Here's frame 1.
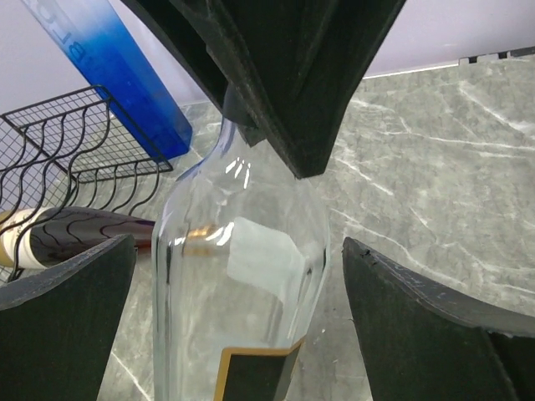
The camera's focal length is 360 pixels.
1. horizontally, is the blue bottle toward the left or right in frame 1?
left
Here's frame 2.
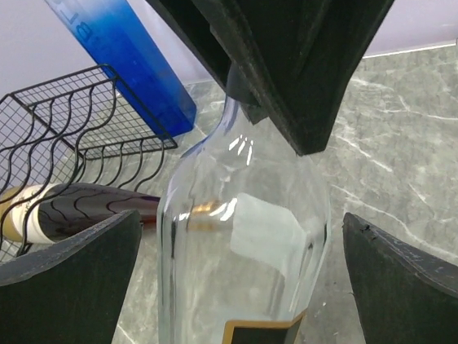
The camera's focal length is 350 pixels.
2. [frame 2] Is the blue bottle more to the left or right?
left
